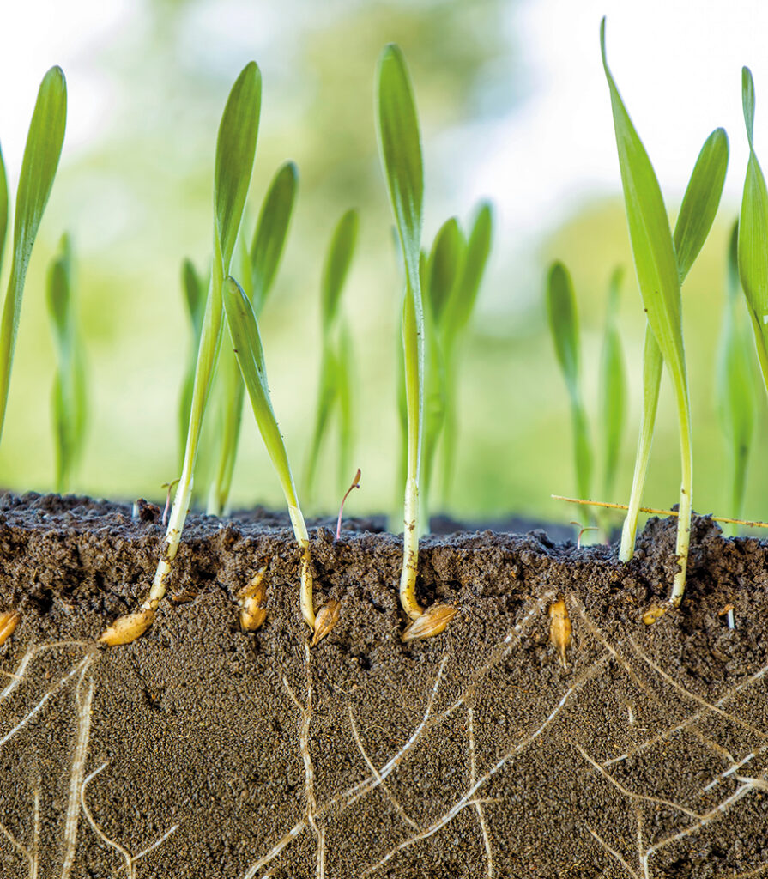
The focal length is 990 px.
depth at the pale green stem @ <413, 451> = 13.9 cm
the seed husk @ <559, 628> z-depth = 13.4 cm
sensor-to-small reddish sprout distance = 14.3 cm
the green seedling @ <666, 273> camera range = 13.1 cm
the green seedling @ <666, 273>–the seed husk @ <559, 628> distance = 5.0 cm
